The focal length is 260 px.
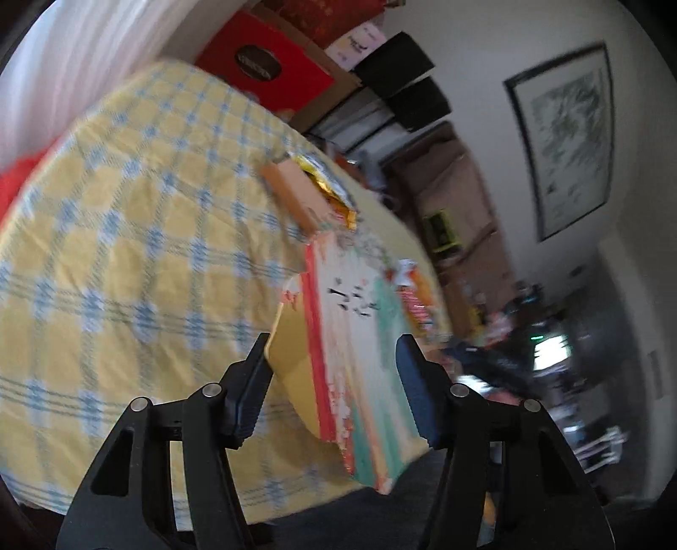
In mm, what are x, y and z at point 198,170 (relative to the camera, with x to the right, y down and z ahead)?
(-102, -76, 164)

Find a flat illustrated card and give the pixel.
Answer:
[360, 339]

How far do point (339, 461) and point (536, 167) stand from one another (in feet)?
6.25

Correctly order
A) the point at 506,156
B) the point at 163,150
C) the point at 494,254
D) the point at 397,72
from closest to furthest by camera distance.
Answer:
the point at 163,150
the point at 397,72
the point at 506,156
the point at 494,254

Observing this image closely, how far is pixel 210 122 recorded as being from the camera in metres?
0.20

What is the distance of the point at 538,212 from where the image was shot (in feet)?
5.24

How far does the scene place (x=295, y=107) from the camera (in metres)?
0.53

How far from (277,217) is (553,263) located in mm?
3409

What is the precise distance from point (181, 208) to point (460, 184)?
1.18 metres

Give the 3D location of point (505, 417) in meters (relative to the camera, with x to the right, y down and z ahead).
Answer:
(0.053, 0.045, 0.059)

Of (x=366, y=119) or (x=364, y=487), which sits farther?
(x=366, y=119)

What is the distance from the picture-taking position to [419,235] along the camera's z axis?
83.2 centimetres

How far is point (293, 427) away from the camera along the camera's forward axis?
137 mm

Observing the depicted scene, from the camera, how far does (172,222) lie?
0.13 metres

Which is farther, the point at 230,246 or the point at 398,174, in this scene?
the point at 398,174

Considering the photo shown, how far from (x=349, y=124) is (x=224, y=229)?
3.577 ft

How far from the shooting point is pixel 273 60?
405 millimetres

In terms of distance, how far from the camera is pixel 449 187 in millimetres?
1038
